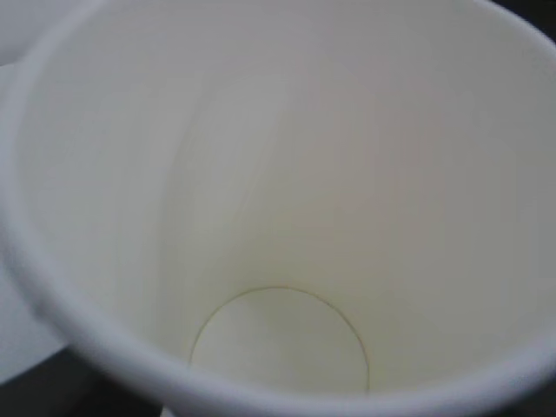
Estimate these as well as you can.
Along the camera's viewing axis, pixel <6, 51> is 39 centimeters out.
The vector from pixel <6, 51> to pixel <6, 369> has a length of 32 centimeters.
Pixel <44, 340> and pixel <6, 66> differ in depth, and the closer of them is pixel <44, 340>.
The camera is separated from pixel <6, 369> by 17 centimeters.
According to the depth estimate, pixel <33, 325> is 19 centimeters from the camera.
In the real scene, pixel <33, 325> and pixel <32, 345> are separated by 1 centimeter, point to point.
